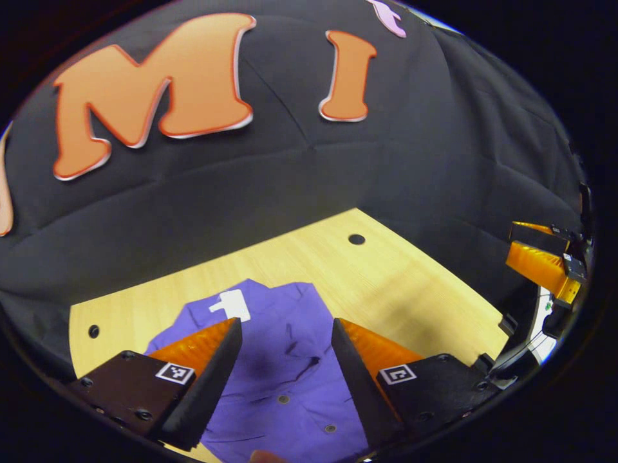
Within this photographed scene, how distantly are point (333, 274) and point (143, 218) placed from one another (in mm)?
485

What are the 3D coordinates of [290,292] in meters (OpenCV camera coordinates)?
(-0.041, 0.165, 0.465)

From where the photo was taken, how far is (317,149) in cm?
46.7

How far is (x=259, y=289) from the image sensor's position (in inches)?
18.39

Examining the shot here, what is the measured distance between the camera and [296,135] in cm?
40.9

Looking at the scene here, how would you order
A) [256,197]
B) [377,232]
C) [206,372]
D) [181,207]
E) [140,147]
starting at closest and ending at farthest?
[206,372] < [140,147] < [181,207] < [256,197] < [377,232]

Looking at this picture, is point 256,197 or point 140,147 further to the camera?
point 256,197

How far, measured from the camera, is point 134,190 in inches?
11.51

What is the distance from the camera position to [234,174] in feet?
1.340

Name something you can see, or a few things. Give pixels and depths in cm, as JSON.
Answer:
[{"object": "purple shirt", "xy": [286, 361], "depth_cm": 31.5}]

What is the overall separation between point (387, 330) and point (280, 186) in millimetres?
452

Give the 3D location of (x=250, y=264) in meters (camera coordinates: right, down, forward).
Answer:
(-0.163, 0.105, 0.550)

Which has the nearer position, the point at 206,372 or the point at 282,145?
the point at 206,372

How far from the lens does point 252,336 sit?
36.5 cm

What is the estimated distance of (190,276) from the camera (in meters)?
0.500

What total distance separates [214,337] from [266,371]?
29.5cm

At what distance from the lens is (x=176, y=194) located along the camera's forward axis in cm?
35.9

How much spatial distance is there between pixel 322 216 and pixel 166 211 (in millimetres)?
463
